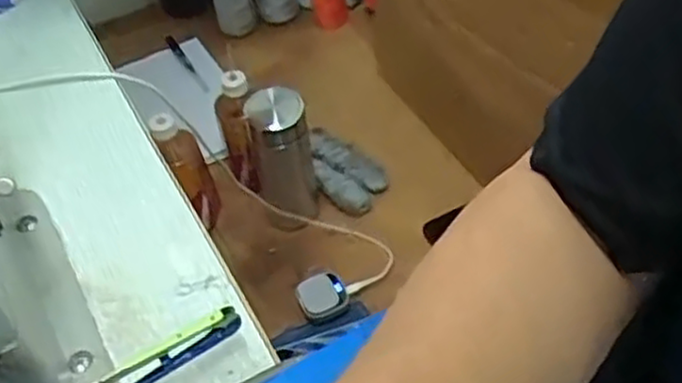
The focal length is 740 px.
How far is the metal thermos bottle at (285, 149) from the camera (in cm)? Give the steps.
Edges: (269, 86), (298, 229)
Real size ~ 18.0 cm
Size in pixels = sqrt((298 - 269)**2 + (229 - 86)**2) = 146 px
Depth = focal length * real size / size in pixels = 740 * 18.0 / 146 = 91.2 cm
